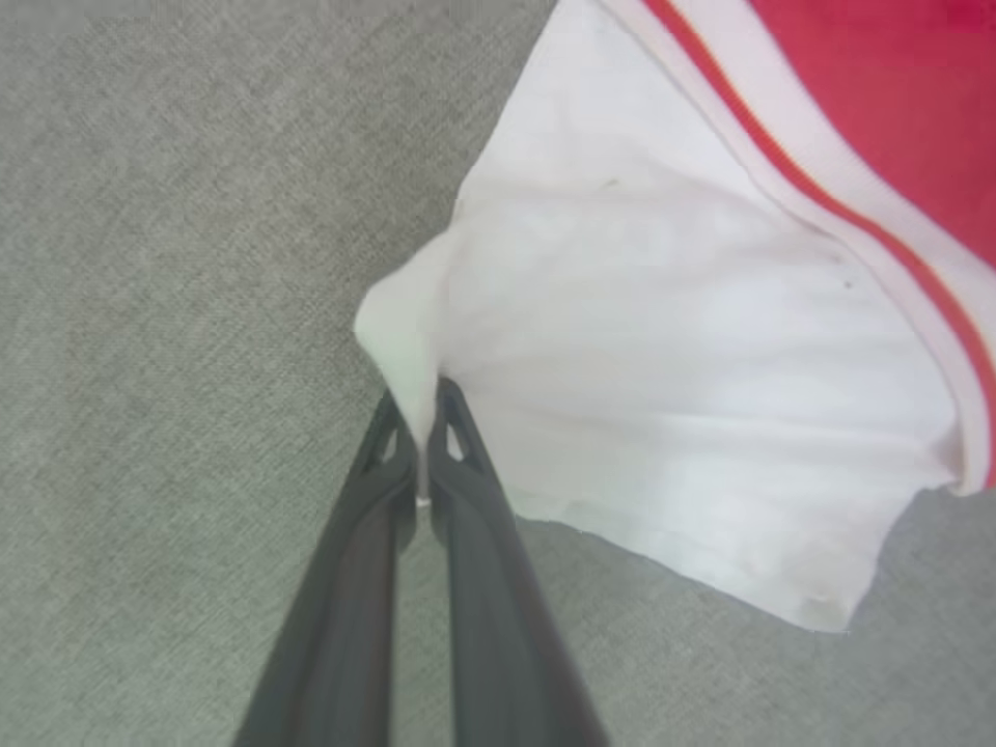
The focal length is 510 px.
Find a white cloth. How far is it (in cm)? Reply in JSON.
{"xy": [682, 354], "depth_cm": 11.4}
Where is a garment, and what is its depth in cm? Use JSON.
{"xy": [751, 356], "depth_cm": 11.3}
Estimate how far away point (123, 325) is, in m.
0.125
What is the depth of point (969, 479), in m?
0.114
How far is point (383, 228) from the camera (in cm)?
11.8
